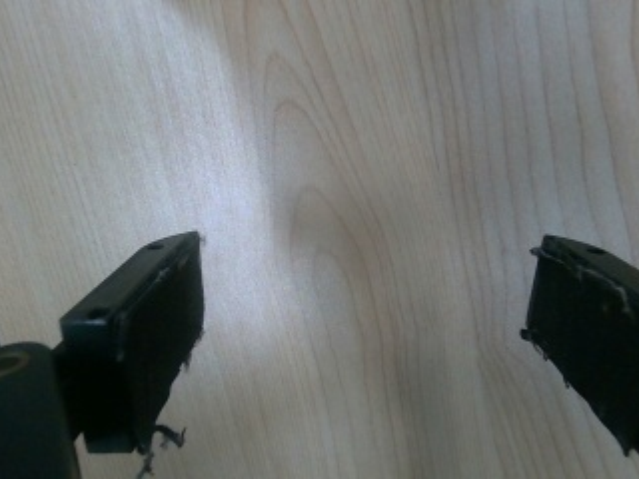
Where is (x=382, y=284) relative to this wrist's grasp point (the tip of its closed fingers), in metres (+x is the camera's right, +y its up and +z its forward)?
(0.012, -0.009, 0.038)

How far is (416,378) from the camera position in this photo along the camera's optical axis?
0.154m

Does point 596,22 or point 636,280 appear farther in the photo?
point 596,22

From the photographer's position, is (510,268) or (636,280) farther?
(510,268)

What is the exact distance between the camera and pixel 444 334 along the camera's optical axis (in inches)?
5.96

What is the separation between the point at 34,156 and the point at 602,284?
0.171 meters

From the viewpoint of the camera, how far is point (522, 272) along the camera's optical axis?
147 mm

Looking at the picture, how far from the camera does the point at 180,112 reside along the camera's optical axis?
0.477 feet

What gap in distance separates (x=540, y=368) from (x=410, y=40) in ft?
0.394

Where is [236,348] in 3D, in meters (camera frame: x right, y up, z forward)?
(-0.030, -0.039, 0.156)

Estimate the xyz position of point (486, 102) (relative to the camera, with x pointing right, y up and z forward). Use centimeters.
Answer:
(5.4, 4.4, 13.9)

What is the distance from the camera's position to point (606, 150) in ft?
0.458

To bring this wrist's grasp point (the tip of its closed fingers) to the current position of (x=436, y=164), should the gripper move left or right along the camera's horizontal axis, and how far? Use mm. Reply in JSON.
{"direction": "right", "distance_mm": 29}

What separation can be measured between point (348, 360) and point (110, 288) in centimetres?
9.9

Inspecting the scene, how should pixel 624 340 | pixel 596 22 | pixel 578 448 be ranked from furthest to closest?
pixel 578 448
pixel 596 22
pixel 624 340

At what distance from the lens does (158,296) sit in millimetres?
77

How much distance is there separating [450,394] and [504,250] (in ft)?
0.179

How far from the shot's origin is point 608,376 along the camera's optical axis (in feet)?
0.258

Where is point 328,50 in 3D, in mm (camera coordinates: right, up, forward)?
(3, 61, 140)

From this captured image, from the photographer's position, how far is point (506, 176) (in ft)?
0.468

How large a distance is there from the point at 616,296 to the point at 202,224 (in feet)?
0.394

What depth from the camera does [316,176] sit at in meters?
0.146

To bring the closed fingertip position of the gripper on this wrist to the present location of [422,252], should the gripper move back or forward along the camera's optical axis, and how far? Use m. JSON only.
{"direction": "forward", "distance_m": 0.035}

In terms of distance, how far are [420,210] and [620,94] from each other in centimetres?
7.3

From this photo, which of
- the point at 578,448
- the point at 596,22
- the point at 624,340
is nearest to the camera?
the point at 624,340

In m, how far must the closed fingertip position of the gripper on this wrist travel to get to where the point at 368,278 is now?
0.039

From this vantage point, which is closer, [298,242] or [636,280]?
[636,280]
